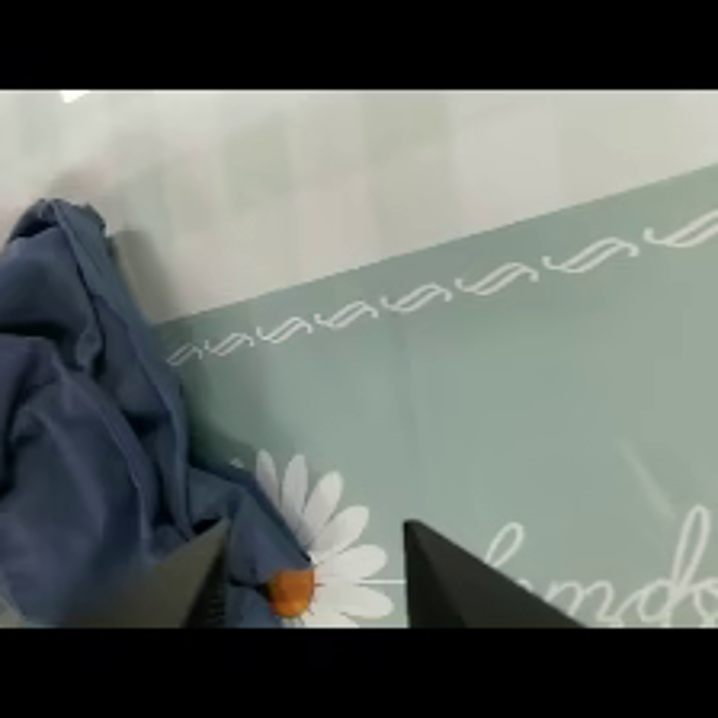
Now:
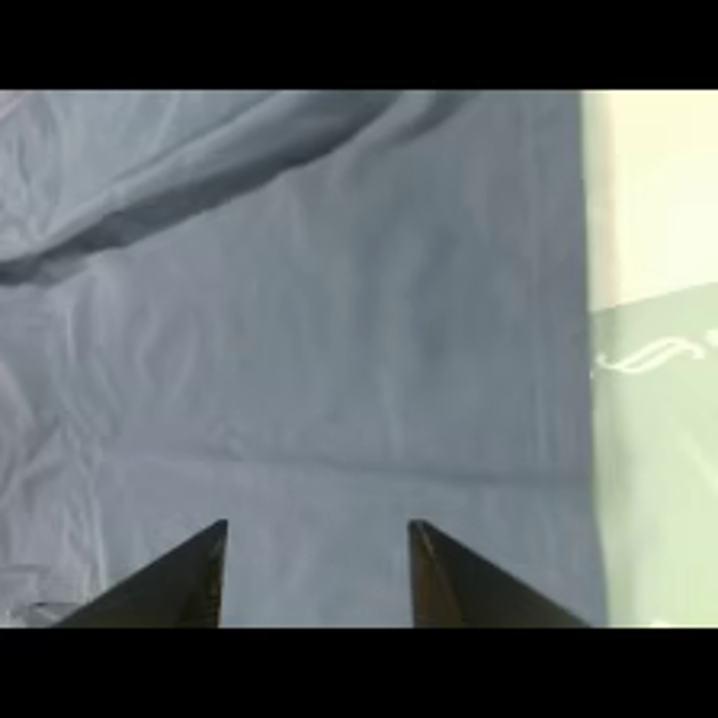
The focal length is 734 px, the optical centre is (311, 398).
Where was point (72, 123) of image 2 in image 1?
out of view
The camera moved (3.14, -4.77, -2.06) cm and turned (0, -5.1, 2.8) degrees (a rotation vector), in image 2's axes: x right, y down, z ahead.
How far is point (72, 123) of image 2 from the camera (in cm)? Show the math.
In image 1: out of view, so can't triangulate
Depth ≈ 45.6 cm
